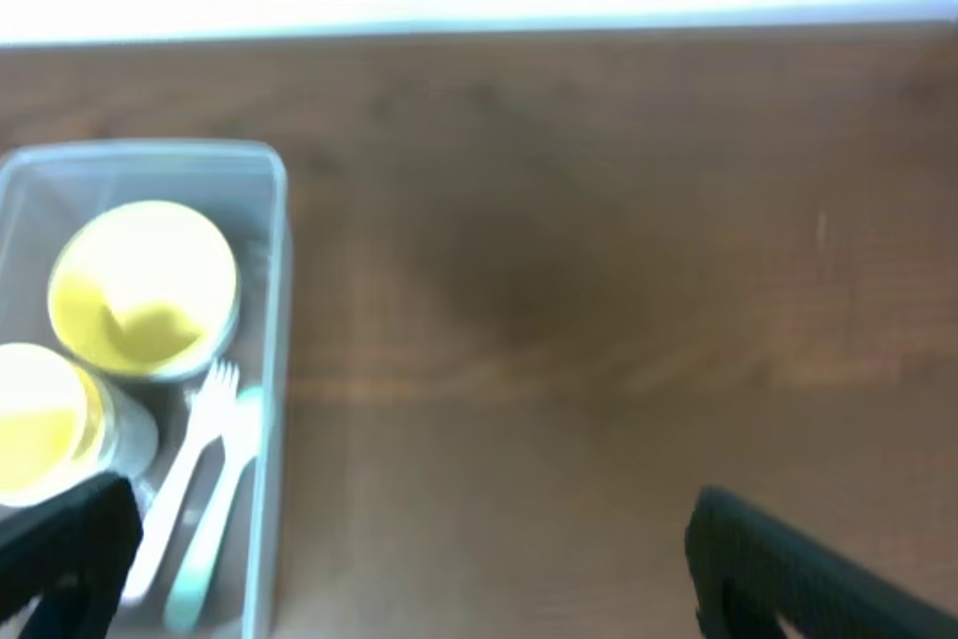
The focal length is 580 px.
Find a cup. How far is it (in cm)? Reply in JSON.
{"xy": [144, 286], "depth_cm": 41.5}
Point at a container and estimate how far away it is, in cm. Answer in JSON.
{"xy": [61, 183], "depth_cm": 37.9}
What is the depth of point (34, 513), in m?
0.08
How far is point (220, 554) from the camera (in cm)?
37.7
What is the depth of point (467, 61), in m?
0.55
